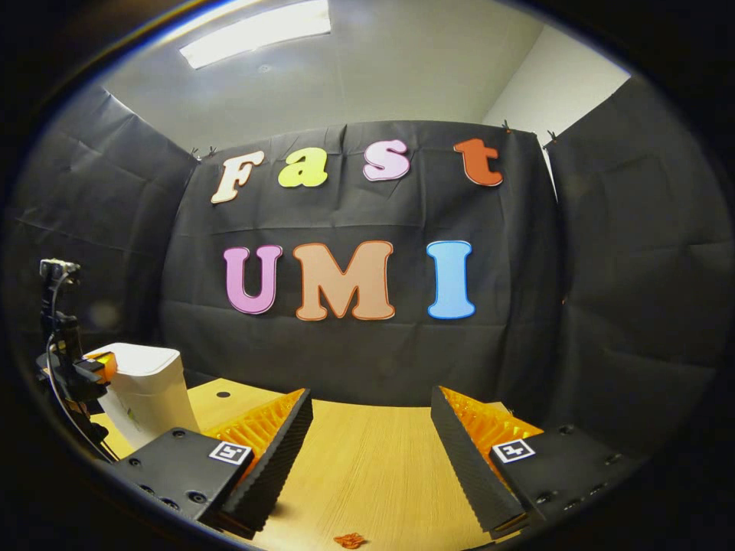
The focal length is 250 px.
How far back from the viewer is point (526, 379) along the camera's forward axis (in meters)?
0.69

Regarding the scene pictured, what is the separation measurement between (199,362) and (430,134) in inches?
59.22

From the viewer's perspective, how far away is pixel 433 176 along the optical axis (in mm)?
871

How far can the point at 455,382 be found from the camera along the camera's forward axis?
71.9 centimetres

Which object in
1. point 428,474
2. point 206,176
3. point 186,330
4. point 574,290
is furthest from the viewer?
point 206,176

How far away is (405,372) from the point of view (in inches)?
29.60

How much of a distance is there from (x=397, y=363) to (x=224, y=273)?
77.3 centimetres

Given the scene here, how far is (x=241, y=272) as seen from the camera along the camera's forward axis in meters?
0.89

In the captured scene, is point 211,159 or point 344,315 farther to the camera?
point 211,159

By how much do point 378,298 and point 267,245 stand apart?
483mm

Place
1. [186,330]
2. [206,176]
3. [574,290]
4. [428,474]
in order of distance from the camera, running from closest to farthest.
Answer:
[428,474] < [574,290] < [186,330] < [206,176]

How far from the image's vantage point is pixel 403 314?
78.8 centimetres

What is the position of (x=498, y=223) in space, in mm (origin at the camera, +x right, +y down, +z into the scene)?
(464, -219, 798)

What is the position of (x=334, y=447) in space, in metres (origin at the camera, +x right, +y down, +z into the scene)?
(-0.078, 0.457, 0.462)

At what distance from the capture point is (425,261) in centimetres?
81.2

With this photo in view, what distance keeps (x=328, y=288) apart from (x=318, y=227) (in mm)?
261

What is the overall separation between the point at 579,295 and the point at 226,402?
127.4 centimetres

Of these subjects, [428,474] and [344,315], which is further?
[344,315]

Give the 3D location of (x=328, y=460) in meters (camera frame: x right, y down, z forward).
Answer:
(-0.085, 0.454, 0.403)

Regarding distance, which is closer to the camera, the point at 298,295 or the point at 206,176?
the point at 298,295

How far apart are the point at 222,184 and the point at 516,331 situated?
1416 mm

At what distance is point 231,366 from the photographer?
2.750 ft

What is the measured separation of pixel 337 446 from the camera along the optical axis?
467 mm
